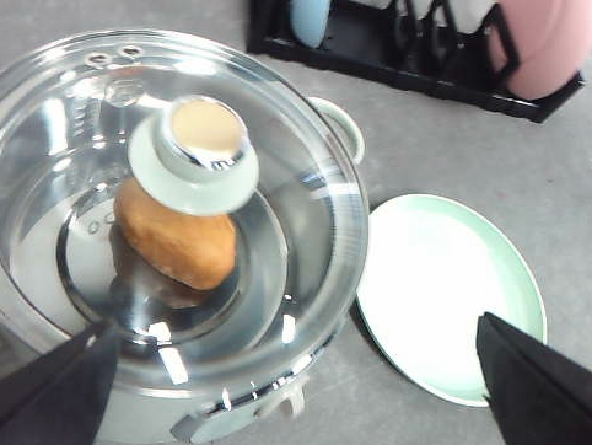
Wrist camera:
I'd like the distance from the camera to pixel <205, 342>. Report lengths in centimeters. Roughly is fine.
roughly 40 cm
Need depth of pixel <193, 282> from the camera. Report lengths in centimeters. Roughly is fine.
roughly 39 cm
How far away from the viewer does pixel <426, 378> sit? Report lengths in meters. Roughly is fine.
roughly 0.49 m
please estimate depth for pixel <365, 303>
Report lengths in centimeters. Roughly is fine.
roughly 51 cm
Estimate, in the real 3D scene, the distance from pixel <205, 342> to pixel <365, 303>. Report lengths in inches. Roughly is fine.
roughly 7 in
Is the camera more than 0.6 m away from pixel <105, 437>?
no
